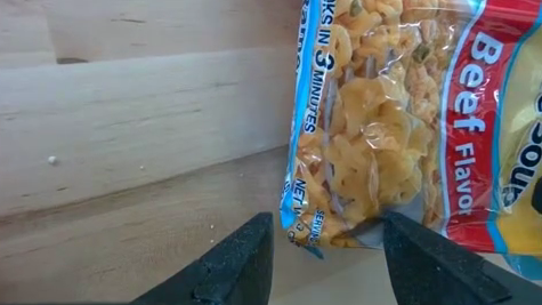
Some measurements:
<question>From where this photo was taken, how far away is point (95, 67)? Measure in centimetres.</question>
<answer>It's 11 cm away.</answer>
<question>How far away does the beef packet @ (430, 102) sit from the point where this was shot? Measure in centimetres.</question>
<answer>I'd estimate 10 cm.</answer>
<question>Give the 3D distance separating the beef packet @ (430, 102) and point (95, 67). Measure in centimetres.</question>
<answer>It comes to 10 cm.</answer>
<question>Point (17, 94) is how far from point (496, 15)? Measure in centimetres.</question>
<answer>Around 13 cm, point to point.</answer>
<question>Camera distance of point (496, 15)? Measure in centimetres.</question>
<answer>I'd estimate 9 cm.</answer>
